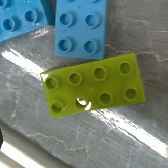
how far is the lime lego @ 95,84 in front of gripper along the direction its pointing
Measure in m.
0.039
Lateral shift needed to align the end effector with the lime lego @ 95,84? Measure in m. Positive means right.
-0.003
